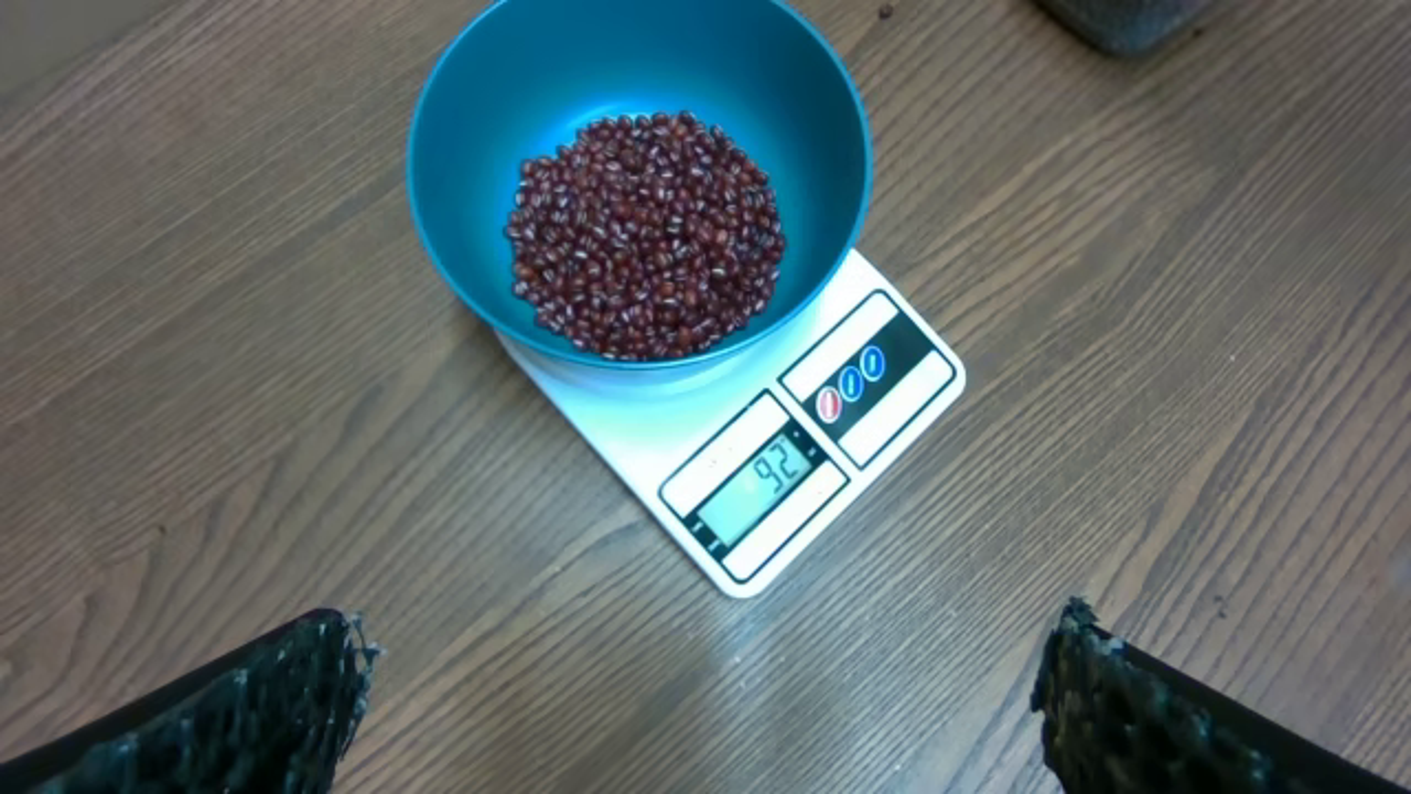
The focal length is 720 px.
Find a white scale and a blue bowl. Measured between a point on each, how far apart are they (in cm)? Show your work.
White scale: pixel (746, 440), depth ~ 31.2 cm
Blue bowl: pixel (556, 65), depth ~ 30.1 cm
Offset in the image plane ~ 17.8 cm
Depth offset = 31.2 - 30.1 = 1.1 cm
Distance = sqrt(offset in the image plane**2 + depth offset**2) = sqrt(17.8**2 + 1.1**2) = 17.8 cm
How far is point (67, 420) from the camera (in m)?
0.32
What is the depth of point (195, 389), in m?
0.33
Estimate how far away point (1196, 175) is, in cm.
38.3
